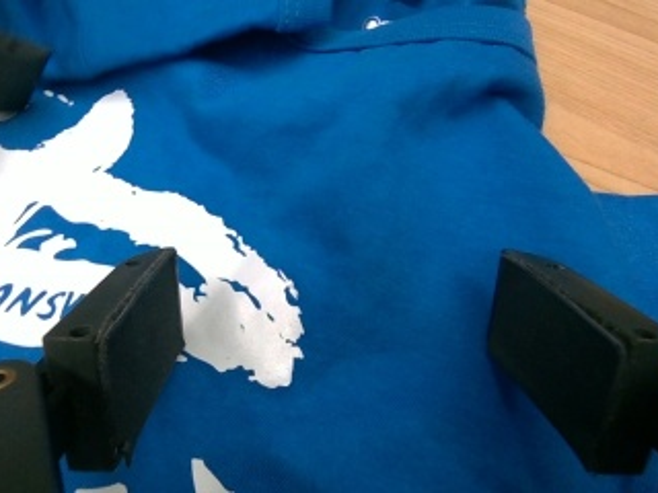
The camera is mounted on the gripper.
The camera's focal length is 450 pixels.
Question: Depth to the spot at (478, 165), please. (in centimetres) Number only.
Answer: 10.8

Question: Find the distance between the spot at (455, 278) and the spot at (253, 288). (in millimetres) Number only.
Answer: 42

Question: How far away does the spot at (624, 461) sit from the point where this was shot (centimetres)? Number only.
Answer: 6.5

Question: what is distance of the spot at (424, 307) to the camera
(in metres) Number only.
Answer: 0.091

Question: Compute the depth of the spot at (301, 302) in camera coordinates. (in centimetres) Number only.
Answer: 9.1

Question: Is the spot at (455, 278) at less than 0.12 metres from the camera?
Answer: yes

